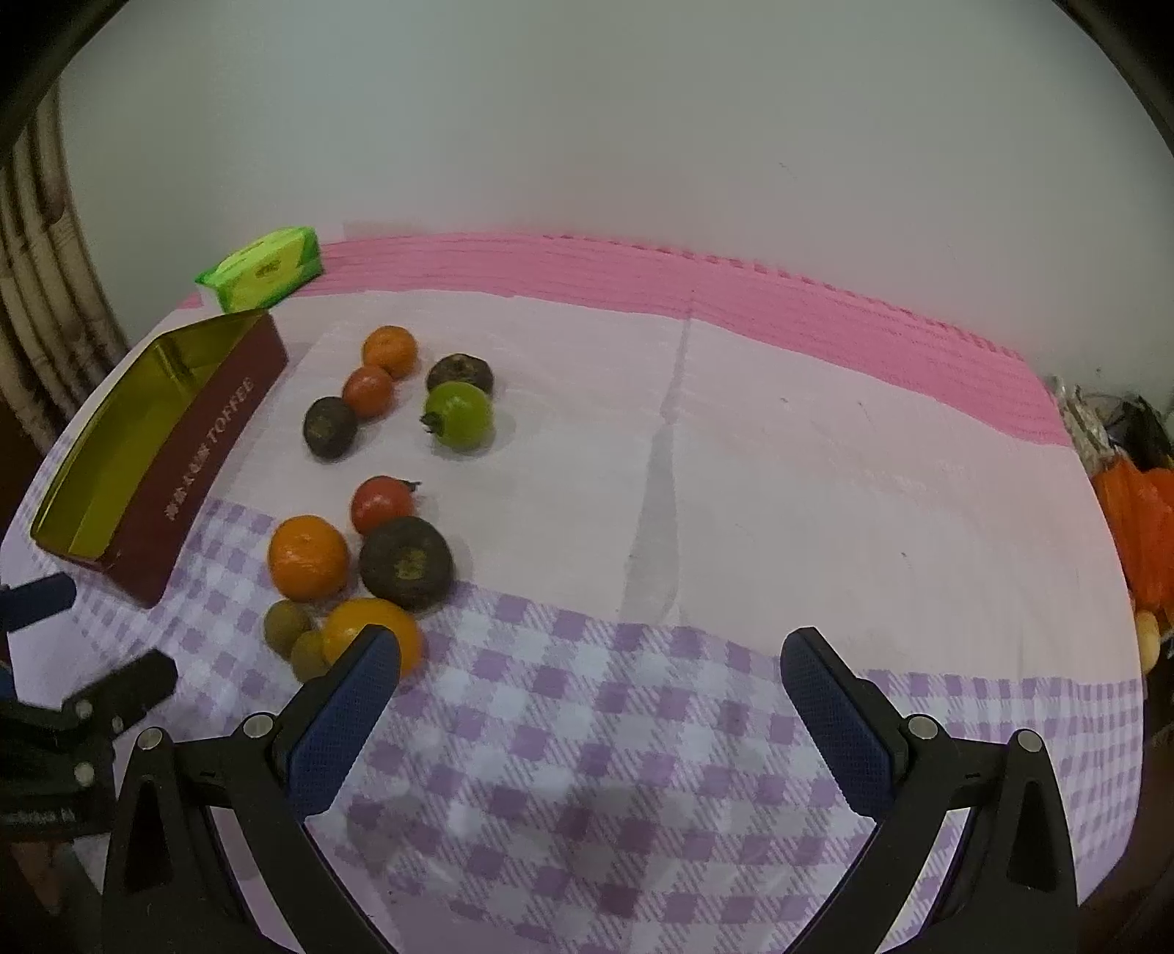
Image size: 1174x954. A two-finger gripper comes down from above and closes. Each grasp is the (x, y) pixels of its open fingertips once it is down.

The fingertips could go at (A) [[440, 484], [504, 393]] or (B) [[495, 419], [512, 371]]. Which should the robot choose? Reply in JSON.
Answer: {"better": "A", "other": "finger_hits_object"}

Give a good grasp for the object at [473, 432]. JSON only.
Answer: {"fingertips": [[392, 432], [535, 425]]}

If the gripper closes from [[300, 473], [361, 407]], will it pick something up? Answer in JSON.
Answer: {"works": false, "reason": "blocked"}

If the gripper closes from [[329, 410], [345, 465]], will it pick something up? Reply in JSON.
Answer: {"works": true}

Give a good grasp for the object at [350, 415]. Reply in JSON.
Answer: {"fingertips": [[286, 434], [373, 459]]}

